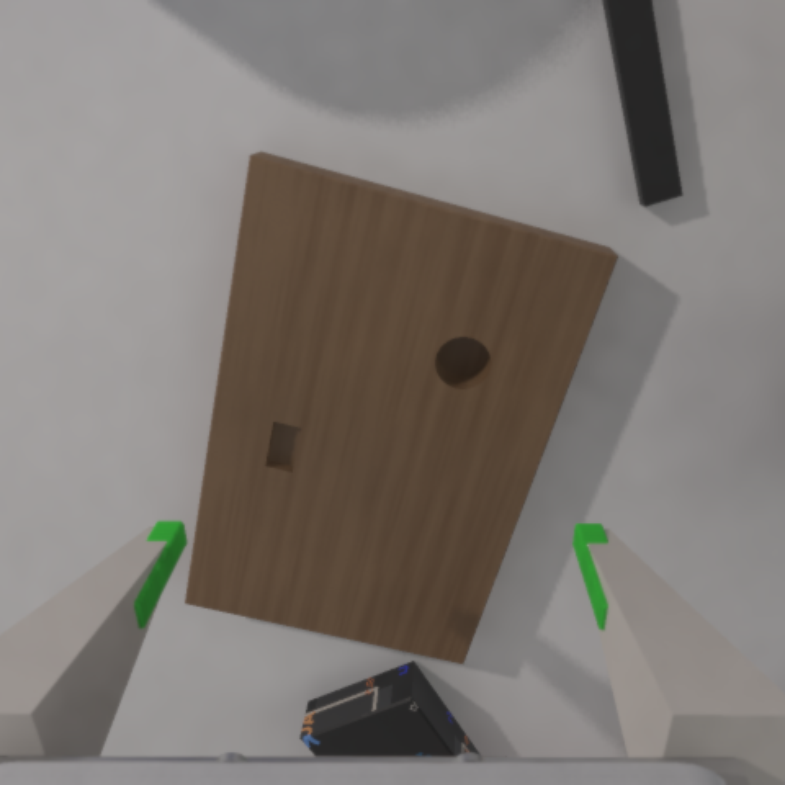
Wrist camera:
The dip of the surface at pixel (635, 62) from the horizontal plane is 0°.
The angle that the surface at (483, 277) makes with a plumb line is 90°.
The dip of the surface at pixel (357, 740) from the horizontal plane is 0°.
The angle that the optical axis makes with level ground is 65°.
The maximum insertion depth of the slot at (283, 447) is 0.4 centimeters.
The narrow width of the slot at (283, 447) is 0.8 centimeters.
